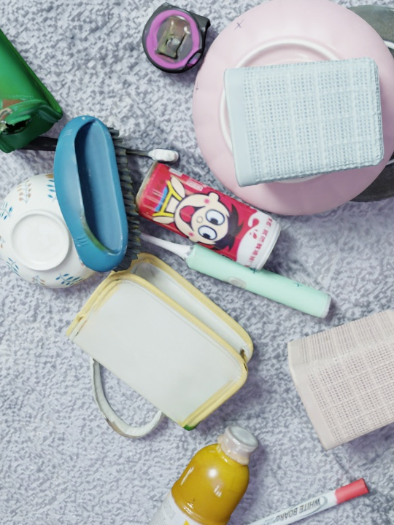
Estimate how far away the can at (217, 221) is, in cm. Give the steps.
Opposite edges: (140, 185), (273, 249)
True size parallel to the image plane ≈ 13.8 cm
Size in the image = √((273 - 140)² + (249 - 185)²) = 148 px
Focal length ≈ 670 px
Distance from the camera = focal length · true size / size in the image = 670 · 13.8 / 148 = 62.5 cm
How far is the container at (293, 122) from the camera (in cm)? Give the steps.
Opposite edges: (228, 126), (381, 111)
True size parallel to the image plane ≈ 12.1 cm
Size in the image = √((381 - 228)² + (126 - 111)²) = 154 px
Distance from the camera = focal length · true size / size in the image = 670 · 12.1 / 154 = 52.6 cm
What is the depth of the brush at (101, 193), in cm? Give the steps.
Opposite edges: (80, 116), (108, 270)
True size parallel to the image plane ≈ 13.7 cm
Size in the image = √((108 - 80)² + (270 - 116)²) = 157 px
Distance from the camera = focal length · true size / size in the image = 670 · 13.7 / 157 = 58.5 cm
